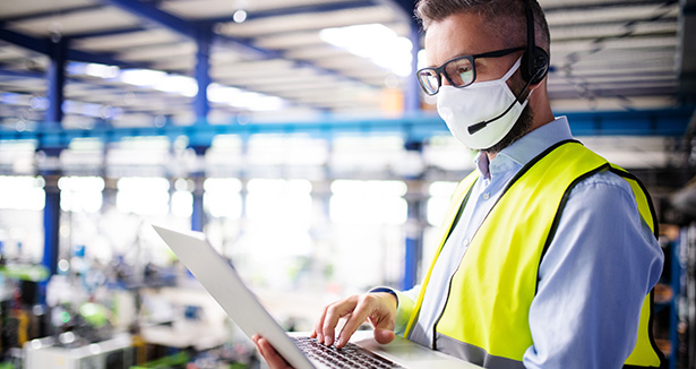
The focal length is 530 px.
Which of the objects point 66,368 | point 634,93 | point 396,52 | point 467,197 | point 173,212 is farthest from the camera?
point 173,212

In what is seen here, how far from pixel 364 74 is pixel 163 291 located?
5.64 m

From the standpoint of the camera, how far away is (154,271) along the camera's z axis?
394 inches

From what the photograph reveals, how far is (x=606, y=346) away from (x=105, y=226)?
18.0 meters

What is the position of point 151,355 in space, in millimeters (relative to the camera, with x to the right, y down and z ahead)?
(-2844, 2476, 7688)

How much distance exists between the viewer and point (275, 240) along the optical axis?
13789mm

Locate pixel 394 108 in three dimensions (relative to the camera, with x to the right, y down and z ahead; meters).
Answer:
(0.58, -0.96, 6.69)

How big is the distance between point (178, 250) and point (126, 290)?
8.56 m

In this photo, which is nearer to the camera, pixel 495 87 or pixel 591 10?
pixel 495 87

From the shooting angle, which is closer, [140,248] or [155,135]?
[155,135]

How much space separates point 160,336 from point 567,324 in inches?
309

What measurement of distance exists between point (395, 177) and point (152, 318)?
17.2 ft

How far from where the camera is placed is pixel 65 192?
919 centimetres

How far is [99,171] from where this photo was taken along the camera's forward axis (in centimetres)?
790

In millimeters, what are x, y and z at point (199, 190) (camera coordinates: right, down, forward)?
(-2107, 88, 7566)

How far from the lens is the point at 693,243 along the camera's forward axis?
6.54 meters

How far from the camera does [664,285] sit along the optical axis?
895 cm

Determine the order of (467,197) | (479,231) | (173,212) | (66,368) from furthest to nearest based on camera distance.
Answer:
(173,212) → (66,368) → (467,197) → (479,231)

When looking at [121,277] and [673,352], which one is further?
[121,277]

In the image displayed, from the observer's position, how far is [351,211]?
13.7 metres

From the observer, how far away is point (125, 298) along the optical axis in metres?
9.02

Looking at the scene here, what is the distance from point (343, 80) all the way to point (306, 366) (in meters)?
10.4

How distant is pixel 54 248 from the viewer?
9.98m
